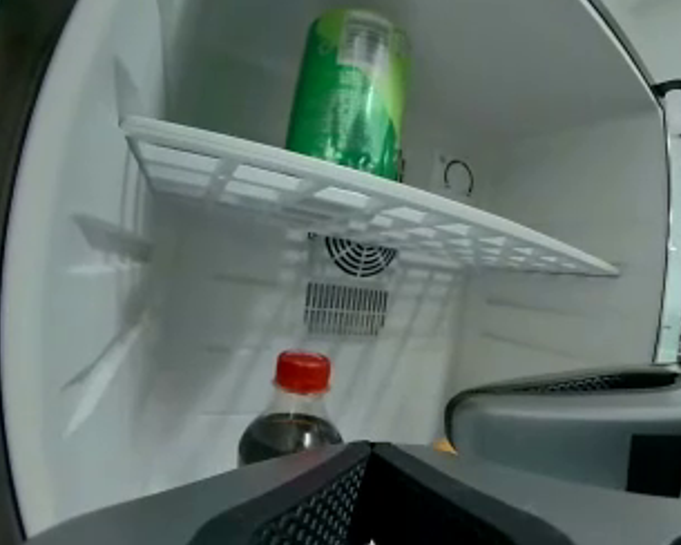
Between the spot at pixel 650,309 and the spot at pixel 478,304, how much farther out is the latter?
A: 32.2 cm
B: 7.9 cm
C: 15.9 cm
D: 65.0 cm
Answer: C
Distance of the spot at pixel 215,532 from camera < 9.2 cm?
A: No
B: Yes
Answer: B
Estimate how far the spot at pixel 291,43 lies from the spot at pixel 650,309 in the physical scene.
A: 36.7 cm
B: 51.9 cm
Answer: A
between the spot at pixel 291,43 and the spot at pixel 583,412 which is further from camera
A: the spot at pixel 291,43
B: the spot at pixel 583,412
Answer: A
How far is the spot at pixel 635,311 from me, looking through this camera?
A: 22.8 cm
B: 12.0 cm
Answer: A
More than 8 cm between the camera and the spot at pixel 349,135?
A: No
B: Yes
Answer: B
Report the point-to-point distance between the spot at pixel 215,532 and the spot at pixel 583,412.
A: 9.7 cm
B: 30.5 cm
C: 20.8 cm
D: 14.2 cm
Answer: A
